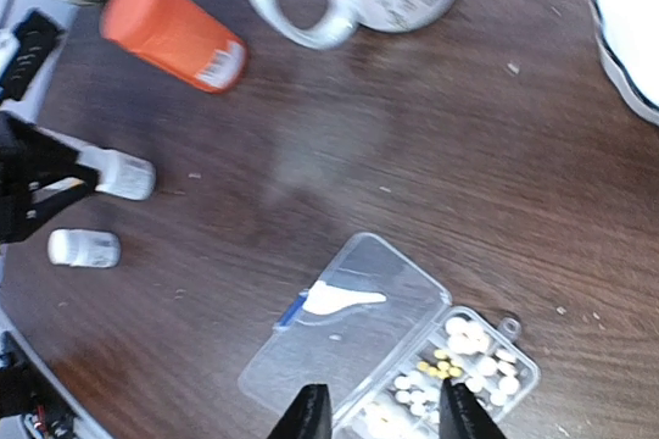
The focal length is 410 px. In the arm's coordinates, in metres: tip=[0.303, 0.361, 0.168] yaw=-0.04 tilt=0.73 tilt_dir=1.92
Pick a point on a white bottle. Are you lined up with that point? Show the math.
White bottle: pixel (77, 248)
Spot straight below the gripper: (465, 334)
Offset right in the image ≈ -0.307 m
Offset up in the image ≈ 0.050 m
Image right, in the arm's axes = (cos(yaw), sin(yaw)) = (cos(-0.04), sin(-0.04)) = (0.999, -0.040)
Image up, in the arm's axes = (-sin(yaw), cos(yaw)) = (0.040, 0.999)
Move = offset right × image right + offset up × image up = -0.307 × (0.999, -0.040) + 0.050 × (0.040, 0.999) = (-0.305, 0.062) m
New position = tip + move = (0.303, 0.361) + (-0.305, 0.062) = (-0.002, 0.423) m
Length of the move = √((-0.305)² + 0.062²) = 0.311 m
Lined up (within 0.02 m)? 0.311 ≥ 0.02, so no
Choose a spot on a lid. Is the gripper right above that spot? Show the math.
Lid: pixel (345, 348)
Spot straight below the gripper: (465, 334)
Offset right in the image ≈ -0.078 m
Offset up in the image ≈ -0.011 m
Image right, in the arm's axes = (cos(yaw), sin(yaw)) = (cos(-0.04), sin(-0.04)) = (0.999, -0.040)
Image up, in the arm's axes = (-sin(yaw), cos(yaw)) = (0.040, 0.999)
Move = offset right × image right + offset up × image up = -0.078 × (0.999, -0.040) + (-0.011) × (0.040, 0.999) = (-0.078, -0.008) m
New position = tip + move = (0.303, 0.361) + (-0.078, -0.008) = (0.225, 0.353) m
Length of the move = √((-0.078)² + (-0.008)²) = 0.078 m
Lined up (within 0.02 m)? 0.078 ≥ 0.02, so no
